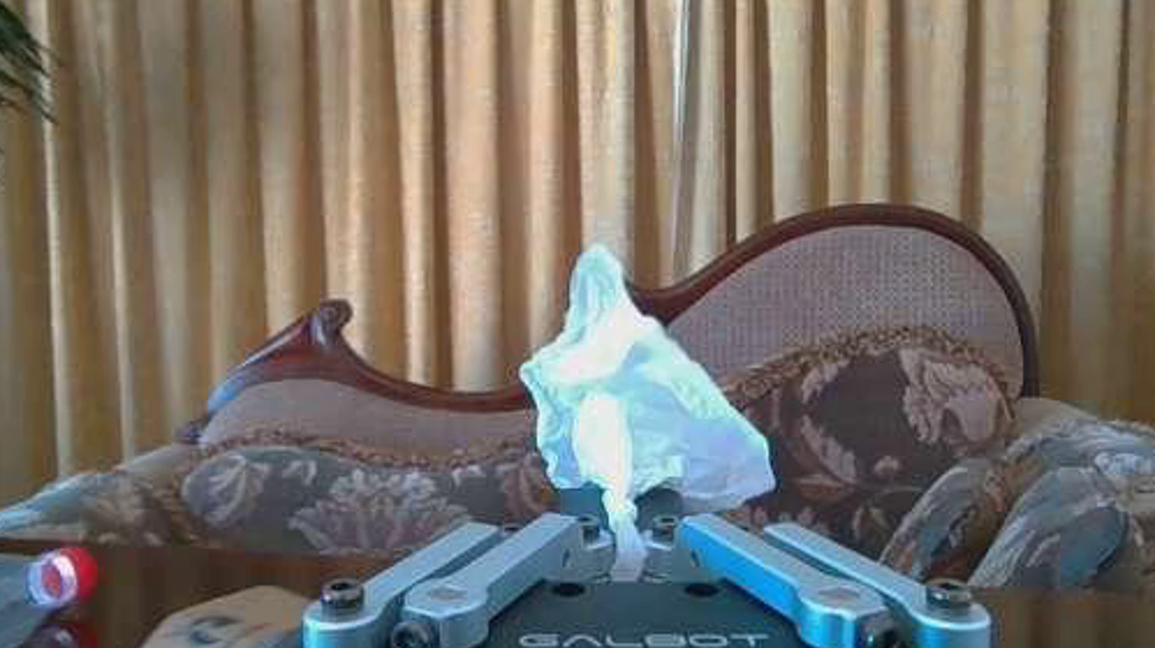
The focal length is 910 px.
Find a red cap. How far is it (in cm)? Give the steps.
Position in the image: (61, 577)
Edges: (30, 586), (95, 567)
Size in pixels = sqrt((95 - 30)^2 + (586 - 567)^2) = 68 px
Real size: about 3.8 cm
Depth = focal length * real size / size in pixels = 910 * 3.8 / 68 = 50.9 cm
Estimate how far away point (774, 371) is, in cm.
150.6
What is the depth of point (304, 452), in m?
1.637
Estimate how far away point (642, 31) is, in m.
2.267
